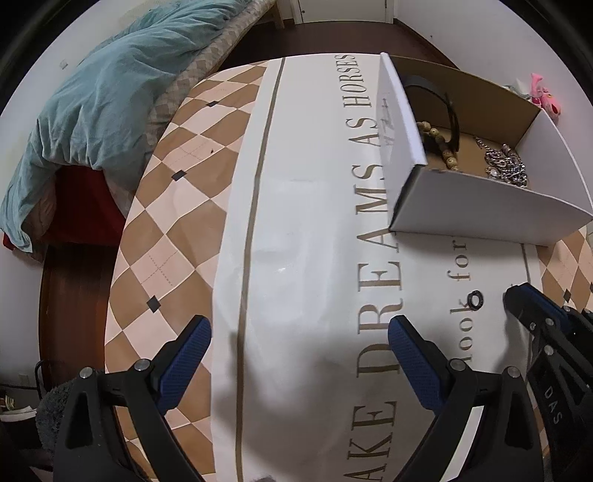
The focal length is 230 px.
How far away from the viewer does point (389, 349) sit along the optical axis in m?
0.119

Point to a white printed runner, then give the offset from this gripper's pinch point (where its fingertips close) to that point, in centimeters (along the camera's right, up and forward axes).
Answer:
[315, 223], offset (1.2, 5.4, 2.1)

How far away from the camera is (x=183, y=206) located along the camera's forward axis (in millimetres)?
175

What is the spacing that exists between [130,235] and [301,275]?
173 mm

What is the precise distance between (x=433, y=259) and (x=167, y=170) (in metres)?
0.248

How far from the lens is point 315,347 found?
12.7cm

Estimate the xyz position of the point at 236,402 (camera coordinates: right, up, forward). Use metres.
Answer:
(-0.040, -0.098, 0.121)

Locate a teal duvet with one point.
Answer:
(104, 104)

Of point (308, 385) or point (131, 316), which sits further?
point (131, 316)

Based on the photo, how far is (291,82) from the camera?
8.35 inches

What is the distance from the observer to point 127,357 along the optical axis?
0.140 metres

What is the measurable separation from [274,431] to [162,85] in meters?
0.458

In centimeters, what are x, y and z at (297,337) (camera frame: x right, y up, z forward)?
(-0.1, -5.1, 13.0)

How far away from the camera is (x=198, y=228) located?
165 mm

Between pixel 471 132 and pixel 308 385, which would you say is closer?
pixel 308 385

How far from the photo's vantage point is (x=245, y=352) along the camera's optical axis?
0.132m

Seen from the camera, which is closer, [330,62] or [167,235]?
[167,235]

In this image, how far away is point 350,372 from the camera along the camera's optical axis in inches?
4.67

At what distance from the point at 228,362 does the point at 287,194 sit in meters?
0.124
